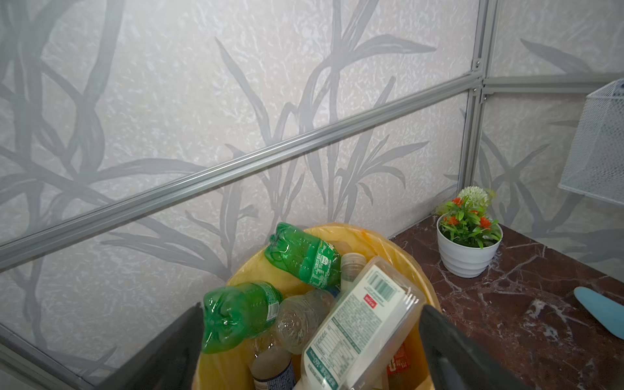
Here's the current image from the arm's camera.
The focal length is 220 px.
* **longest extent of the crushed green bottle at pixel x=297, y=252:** 4.7 in.
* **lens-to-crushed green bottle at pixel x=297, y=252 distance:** 12.8 in.
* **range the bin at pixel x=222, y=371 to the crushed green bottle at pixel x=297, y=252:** 6.3 in.
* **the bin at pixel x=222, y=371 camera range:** 10.2 in.
